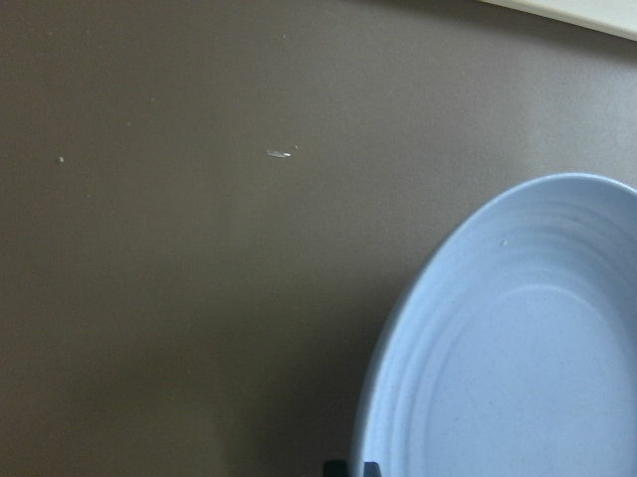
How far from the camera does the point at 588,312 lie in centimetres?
23.0

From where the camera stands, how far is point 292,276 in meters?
0.21

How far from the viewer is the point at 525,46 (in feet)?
0.90

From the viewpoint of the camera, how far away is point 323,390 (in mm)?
216

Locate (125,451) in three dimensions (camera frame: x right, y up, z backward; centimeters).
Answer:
(-7.8, -8.6, -18.8)

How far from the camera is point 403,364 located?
0.608 feet

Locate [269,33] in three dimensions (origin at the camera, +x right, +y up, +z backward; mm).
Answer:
(-24, 101, -224)

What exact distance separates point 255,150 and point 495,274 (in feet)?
0.40

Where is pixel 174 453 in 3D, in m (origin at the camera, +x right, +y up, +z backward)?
(-0.060, -0.089, -0.194)

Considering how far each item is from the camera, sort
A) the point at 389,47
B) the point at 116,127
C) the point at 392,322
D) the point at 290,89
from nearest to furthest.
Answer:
the point at 392,322
the point at 116,127
the point at 290,89
the point at 389,47

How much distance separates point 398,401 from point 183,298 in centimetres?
10.0

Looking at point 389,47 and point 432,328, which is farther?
point 389,47

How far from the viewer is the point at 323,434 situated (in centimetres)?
21.4

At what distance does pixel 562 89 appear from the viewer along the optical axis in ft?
0.92

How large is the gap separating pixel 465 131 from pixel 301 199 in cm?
10.3

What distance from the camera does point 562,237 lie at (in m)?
0.21

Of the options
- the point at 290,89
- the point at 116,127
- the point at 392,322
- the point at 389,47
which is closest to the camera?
the point at 392,322

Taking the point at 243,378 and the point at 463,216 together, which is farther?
the point at 463,216

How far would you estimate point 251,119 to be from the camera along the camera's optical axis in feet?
0.71

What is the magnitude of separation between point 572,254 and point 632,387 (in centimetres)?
8.2

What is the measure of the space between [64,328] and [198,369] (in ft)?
0.18

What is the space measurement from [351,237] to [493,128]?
0.11 m

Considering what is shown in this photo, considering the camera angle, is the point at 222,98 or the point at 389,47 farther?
the point at 389,47
